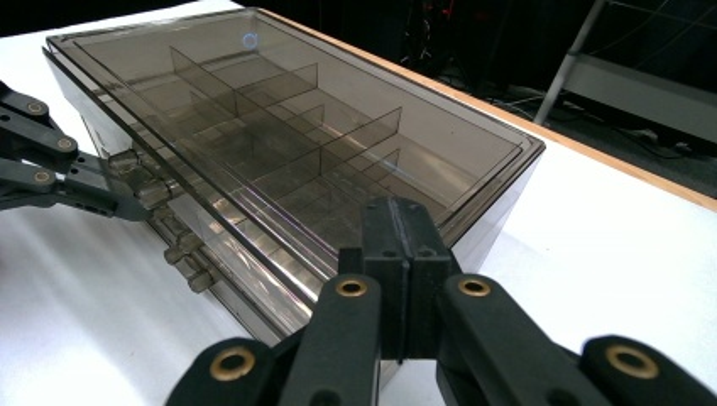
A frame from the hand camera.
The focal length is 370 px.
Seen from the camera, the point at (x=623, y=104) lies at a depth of 152.3 cm.
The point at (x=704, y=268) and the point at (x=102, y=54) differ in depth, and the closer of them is the point at (x=102, y=54).
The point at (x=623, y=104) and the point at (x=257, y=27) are 174.0 cm apart.
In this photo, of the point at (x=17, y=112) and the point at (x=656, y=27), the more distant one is the point at (x=656, y=27).
